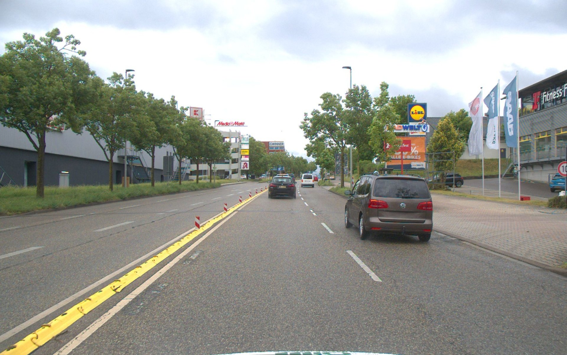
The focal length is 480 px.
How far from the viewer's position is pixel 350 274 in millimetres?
7420

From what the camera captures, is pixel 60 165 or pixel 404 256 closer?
pixel 404 256

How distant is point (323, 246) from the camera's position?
10321 millimetres

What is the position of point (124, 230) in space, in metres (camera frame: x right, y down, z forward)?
(-4.71, 1.51, 13.71)

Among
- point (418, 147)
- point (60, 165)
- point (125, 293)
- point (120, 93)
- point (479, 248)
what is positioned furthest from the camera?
point (418, 147)

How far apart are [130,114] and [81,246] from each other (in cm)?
2573

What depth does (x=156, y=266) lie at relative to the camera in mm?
7931

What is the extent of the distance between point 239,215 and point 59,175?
43.1 meters

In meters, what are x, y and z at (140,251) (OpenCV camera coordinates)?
(-2.98, 1.47, 9.62)

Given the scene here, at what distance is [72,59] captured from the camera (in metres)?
26.3

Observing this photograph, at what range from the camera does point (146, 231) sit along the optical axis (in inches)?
514

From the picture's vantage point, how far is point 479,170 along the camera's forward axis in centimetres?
6734

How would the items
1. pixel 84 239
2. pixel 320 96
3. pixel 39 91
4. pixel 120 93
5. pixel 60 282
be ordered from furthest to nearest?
pixel 320 96, pixel 120 93, pixel 39 91, pixel 84 239, pixel 60 282

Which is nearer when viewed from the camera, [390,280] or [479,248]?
[390,280]

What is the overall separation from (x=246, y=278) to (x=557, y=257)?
6084mm

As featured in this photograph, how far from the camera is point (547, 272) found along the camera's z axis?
7922 millimetres

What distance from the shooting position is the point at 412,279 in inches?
281

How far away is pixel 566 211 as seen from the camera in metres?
17.3

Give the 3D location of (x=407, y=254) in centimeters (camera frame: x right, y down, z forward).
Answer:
(232, 149, 931)

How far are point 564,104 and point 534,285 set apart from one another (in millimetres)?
47724

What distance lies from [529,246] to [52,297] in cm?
931

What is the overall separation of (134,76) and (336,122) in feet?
58.2
